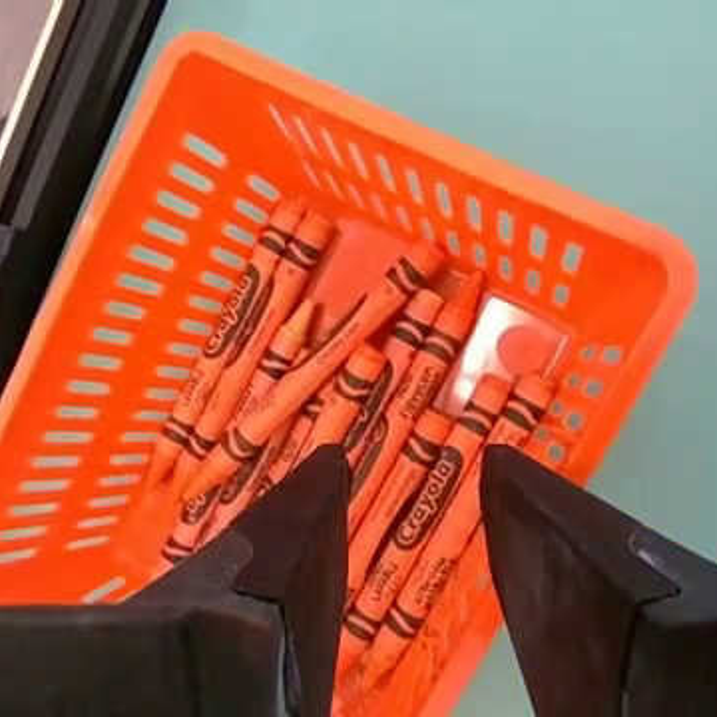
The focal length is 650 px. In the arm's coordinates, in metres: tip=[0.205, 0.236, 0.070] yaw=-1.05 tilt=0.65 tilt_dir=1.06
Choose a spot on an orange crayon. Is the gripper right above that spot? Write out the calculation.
Orange crayon: at (532, 391)
Going straight down, the gripper lands at: (464, 481)
Error right in the picture ≈ 0.016 m
Error up in the picture ≈ 0.020 m
Picture right, in the arm's axes = (cos(yaw), sin(yaw)) = (cos(-1.05), sin(-1.05)) = (0.498, -0.867)
Picture up, in the arm's axes = (-sin(yaw), cos(yaw)) = (0.867, 0.498)
Move = error right × picture right + error up × picture up = 0.016 × (0.498, -0.867) + 0.020 × (0.867, 0.498) = (0.025, -0.004) m
Target = tip + move = (0.205, 0.236) + (0.025, -0.004) = (0.230, 0.232) m
Length of the move = √(0.025² + (-0.004)²) = 0.025 m
Lined up (within 0.02 m)? 0.025 ≥ 0.02, so no
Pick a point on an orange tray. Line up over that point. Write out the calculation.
Orange tray: at (243, 136)
Going straight down, the gripper lands at: (464, 481)
Error right in the picture ≈ -0.041 m
Error up in the picture ≈ 0.077 m
Picture right, in the arm's axes = (cos(yaw), sin(yaw)) = (cos(-1.05), sin(-1.05)) = (0.498, -0.867)
Picture up, in the arm's axes = (-sin(yaw), cos(yaw)) = (0.867, 0.498)
Move = error right × picture right + error up × picture up = -0.041 × (0.498, -0.867) + 0.077 × (0.867, 0.498) = (0.046, 0.074) m
Target = tip + move = (0.205, 0.236) + (0.046, 0.074) = (0.251, 0.310) m
Length of the move = √(0.046² + 0.074²) = 0.087 m
Lined up already (within 0.02 m)? 0.087 ≥ 0.02, so no
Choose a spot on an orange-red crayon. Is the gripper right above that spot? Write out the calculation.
Orange-red crayon: at (243, 439)
Going straight down, the gripper lands at: (464, 481)
Error right in the picture ≈ -0.054 m
Error up in the picture ≈ 0.010 m
Picture right, in the arm's axes = (cos(yaw), sin(yaw)) = (cos(-1.05), sin(-1.05)) = (0.498, -0.867)
Picture up, in the arm's axes = (-sin(yaw), cos(yaw)) = (0.867, 0.498)
Move = error right × picture right + error up × picture up = -0.054 × (0.498, -0.867) + 0.010 × (0.867, 0.498) = (-0.018, 0.052) m
Target = tip + move = (0.205, 0.236) + (-0.018, 0.052) = (0.187, 0.288) m
Length of the move = √((-0.018)² + 0.052²) = 0.055 m
Lined up (within 0.02 m)? 0.055 ≥ 0.02, so no
